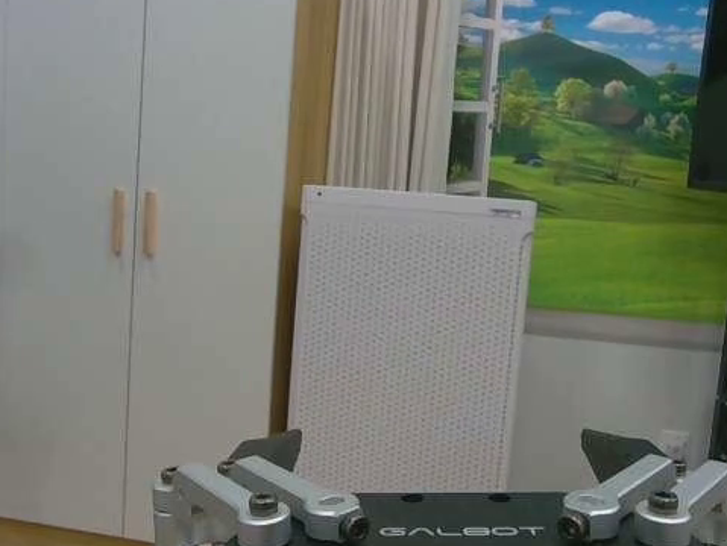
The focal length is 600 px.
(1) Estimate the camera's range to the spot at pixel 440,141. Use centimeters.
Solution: 180.0
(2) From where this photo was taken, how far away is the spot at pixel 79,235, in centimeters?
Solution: 163.7
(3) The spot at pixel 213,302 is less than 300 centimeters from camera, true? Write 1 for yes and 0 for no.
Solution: 1
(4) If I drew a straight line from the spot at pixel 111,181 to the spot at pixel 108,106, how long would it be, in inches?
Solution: 7.4
